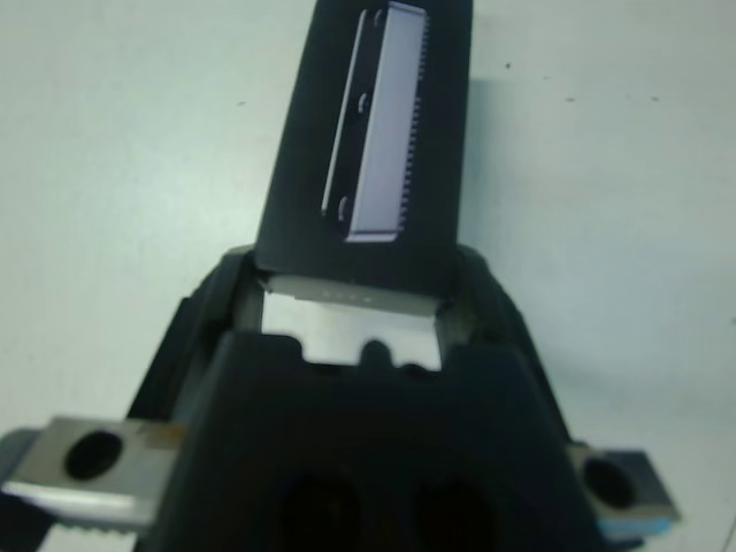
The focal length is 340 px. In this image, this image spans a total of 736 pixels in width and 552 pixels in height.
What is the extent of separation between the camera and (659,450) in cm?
14.3

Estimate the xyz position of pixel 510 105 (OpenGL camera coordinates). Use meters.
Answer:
(0.074, 0.080, -0.157)

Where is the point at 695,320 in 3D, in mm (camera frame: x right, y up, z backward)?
(150, -18, -143)

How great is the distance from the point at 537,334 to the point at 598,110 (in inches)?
4.12

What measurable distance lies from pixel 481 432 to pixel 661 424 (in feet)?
0.514

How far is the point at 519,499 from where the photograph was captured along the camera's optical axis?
0.135 feet

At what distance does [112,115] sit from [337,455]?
0.221 m

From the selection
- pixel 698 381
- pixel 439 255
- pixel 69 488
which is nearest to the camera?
pixel 69 488

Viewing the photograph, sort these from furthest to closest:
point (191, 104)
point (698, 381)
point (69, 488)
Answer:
1. point (191, 104)
2. point (698, 381)
3. point (69, 488)

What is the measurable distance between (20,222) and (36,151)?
4.2cm

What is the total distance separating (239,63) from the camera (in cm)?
17.5

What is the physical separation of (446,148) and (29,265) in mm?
227

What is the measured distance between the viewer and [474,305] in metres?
0.082

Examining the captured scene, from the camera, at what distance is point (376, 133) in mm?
102

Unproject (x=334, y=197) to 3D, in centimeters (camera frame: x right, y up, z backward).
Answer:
(-0.5, 2.4, -9.9)

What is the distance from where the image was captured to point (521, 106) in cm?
15.6

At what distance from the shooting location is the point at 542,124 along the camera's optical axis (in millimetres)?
155

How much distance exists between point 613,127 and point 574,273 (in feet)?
0.224

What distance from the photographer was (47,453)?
1.90 inches

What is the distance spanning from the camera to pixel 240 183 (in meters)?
0.173

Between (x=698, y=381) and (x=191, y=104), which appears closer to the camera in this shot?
(x=698, y=381)

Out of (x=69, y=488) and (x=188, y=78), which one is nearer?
(x=69, y=488)

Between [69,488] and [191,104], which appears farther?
[191,104]
